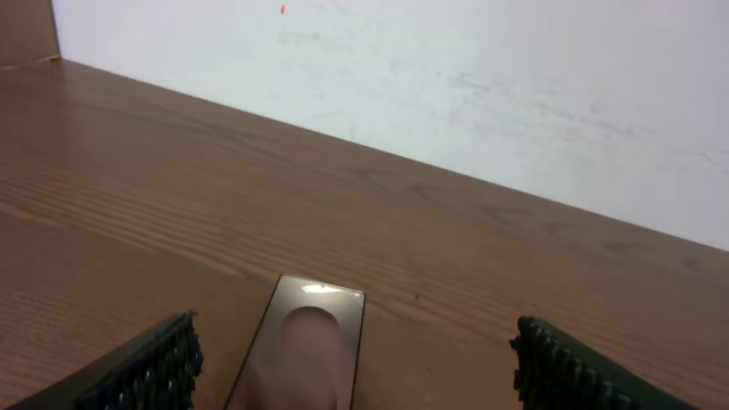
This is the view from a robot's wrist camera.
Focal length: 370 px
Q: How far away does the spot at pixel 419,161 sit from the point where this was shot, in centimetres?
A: 62.2
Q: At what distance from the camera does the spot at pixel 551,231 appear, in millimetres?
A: 540
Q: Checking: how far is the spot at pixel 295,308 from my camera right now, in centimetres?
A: 30.2
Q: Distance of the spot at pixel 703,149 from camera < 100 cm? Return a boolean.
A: true
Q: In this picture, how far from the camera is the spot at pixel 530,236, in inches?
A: 20.0
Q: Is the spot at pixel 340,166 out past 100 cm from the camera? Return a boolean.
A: false
